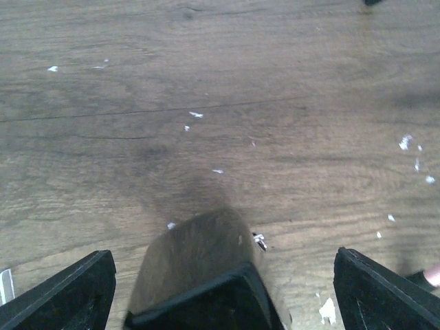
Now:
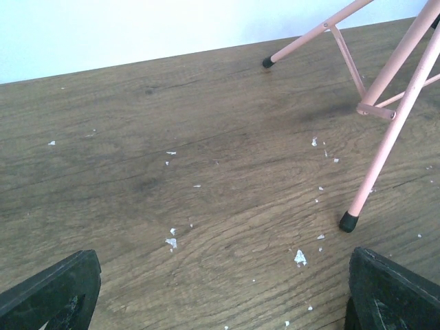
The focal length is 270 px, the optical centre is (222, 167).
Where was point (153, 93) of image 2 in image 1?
[193, 20]
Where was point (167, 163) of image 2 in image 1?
[187, 128]
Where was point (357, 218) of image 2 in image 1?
[435, 288]
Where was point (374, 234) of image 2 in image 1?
out of view
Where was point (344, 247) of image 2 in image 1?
hidden
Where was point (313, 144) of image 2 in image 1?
[402, 147]
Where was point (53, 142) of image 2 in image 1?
[54, 68]
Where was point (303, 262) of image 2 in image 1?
[330, 319]
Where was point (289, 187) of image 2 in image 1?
[345, 204]
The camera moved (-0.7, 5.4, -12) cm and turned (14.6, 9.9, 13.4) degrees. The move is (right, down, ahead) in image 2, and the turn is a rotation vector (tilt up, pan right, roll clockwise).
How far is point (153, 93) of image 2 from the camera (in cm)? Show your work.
Same point in image 1: (193, 20)
Lens distortion: small
Corrected for the turn = (193, 20) rotated by (-14.6, -9.9, -13.4) degrees = (125, 110)
Parallax in x = 125 - 153 = -28 px
Pixels from centre = 125 - 222 = -97 px
Depth = (focal length * move right - pixels from centre * move ahead) / parallax = (270 * (-0.7) - (-97) * (-12)) / (-28) = (-189 - 1164) / (-28) = -1353 / (-28) = 48.3 cm
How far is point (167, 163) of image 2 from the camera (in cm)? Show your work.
Same point in image 1: (187, 128)
Lens distortion: small
Corrected for the turn = (187, 128) rotated by (-14.6, -9.9, -13.4) degrees = (138, 212)
Parallax in y = 212 - 163 = 49 px
Pixels from centre = 212 - 167 = 45 px
Depth = (focal length * move down - pixels from centre * move ahead) / parallax = (270 * 5.4 - 45 * (-12)) / 49 = (1458 - (-540)) / 49 = 1998 / 49 = 40.8 cm
